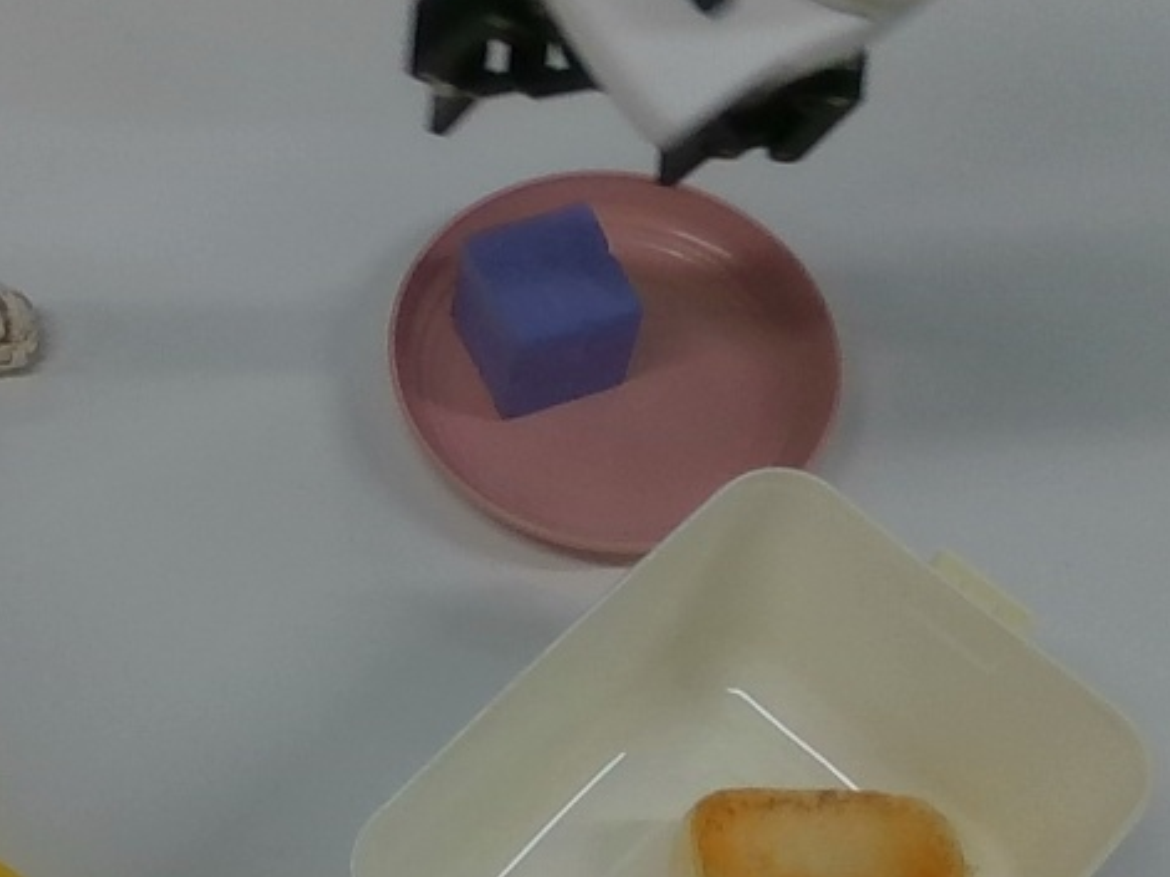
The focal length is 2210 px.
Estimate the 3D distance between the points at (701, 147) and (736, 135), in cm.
2.1
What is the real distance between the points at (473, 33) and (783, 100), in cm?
13.3
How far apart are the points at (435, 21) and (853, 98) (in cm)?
14.3
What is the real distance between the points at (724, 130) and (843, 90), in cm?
4.4
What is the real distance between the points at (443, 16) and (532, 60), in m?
0.035
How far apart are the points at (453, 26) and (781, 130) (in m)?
0.132
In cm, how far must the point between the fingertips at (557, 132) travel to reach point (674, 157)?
4.5
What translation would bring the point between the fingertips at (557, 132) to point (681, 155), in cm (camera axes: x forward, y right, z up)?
-0.5, 4.5, -1.0
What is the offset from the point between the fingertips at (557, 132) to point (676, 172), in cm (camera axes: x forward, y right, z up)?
-0.2, 4.4, -1.5
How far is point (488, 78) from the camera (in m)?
0.758
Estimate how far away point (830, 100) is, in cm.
74.8
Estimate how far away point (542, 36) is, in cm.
75.6
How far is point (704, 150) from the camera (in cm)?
80.0
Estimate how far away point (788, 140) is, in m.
0.783
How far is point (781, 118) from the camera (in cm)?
79.0
